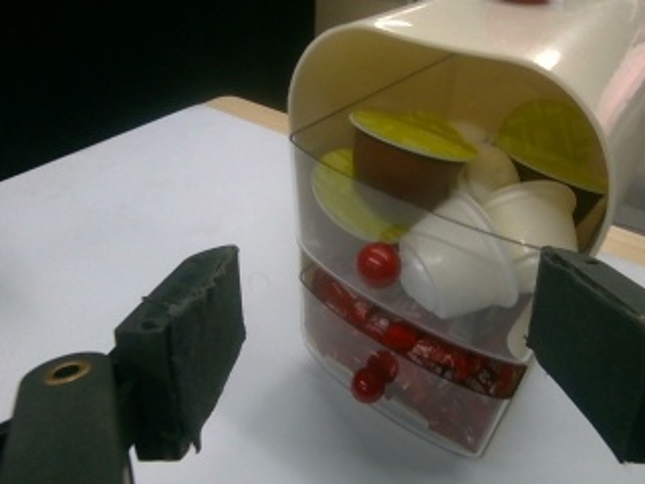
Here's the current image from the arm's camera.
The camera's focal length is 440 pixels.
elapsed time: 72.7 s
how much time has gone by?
72.7 s
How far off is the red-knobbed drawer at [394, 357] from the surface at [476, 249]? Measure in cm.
Looks like 7.9 cm.
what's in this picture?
a cream-colored container with two clear drawers with red knobs, holding small pods and red-wrapped items, sits on a white table between two dark gripper fingers.
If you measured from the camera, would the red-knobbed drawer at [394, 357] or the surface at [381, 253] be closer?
Closer: the surface at [381, 253]
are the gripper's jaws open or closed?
open
